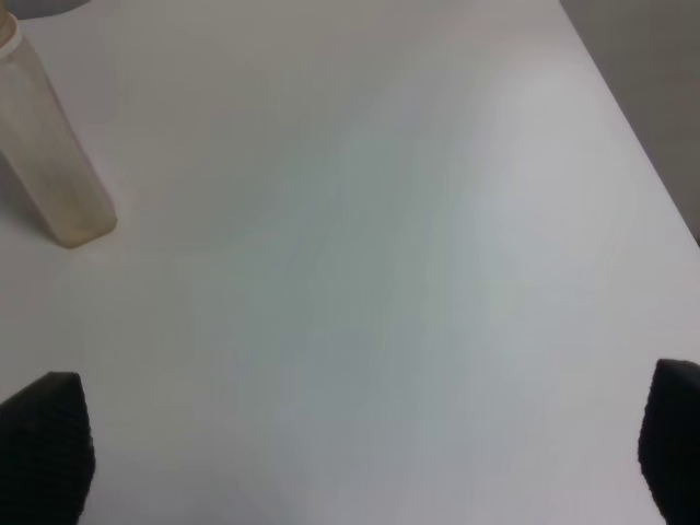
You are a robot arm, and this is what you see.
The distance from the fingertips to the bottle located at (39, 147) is 39.6 cm.
